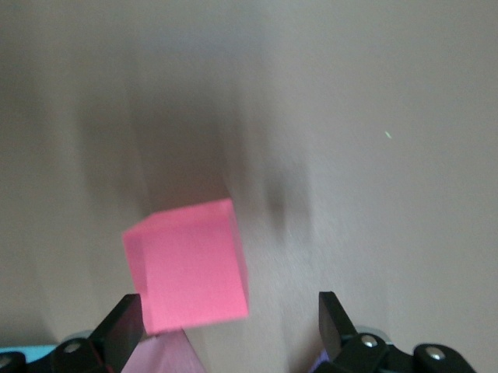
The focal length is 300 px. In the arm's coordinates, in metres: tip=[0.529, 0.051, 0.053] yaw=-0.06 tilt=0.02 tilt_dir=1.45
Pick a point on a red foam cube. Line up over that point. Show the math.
Red foam cube: at (190, 268)
Spot straight below the gripper: (231, 294)
Offset right in the picture ≈ -0.022 m
Offset up in the picture ≈ 0.016 m
Picture right, in the arm's axes = (cos(yaw), sin(yaw)) = (cos(-0.06), sin(-0.06)) = (0.998, -0.060)
Picture up, in the arm's axes = (-sin(yaw), cos(yaw)) = (0.060, 0.998)
Move = offset right × picture right + offset up × picture up = -0.022 × (0.998, -0.060) + 0.016 × (0.060, 0.998) = (-0.021, 0.017) m
Goal = tip + move = (0.529, 0.051) + (-0.021, 0.017) = (0.508, 0.068) m
Length of the move = √((-0.021)² + 0.017²) = 0.027 m
Lined up to begin with (within 0.02 m)? 0.027 ≥ 0.02, so no
